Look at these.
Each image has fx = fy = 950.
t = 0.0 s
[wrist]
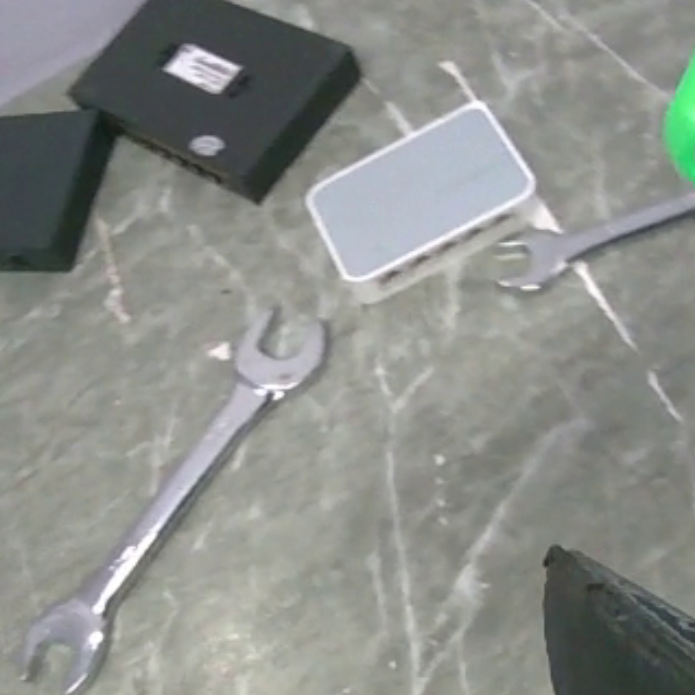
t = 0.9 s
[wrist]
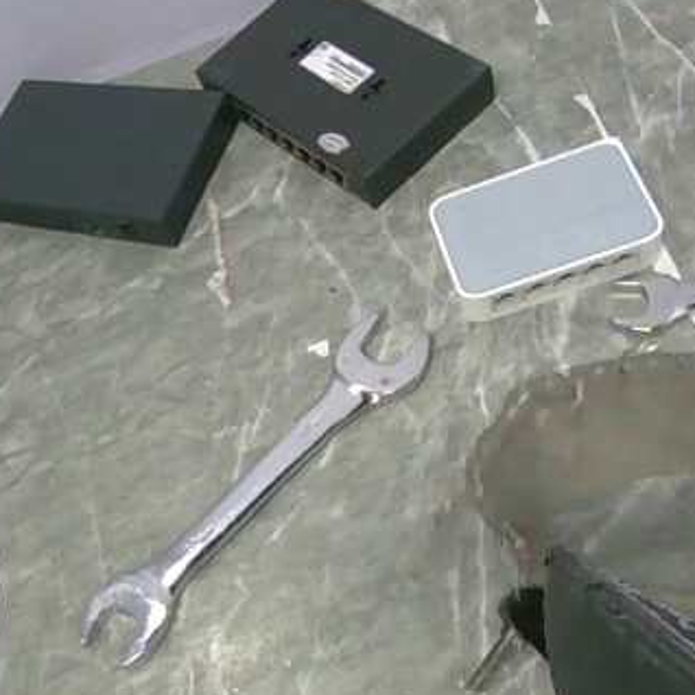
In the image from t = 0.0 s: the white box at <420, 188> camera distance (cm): 47.4
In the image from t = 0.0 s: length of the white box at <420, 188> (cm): 10.5
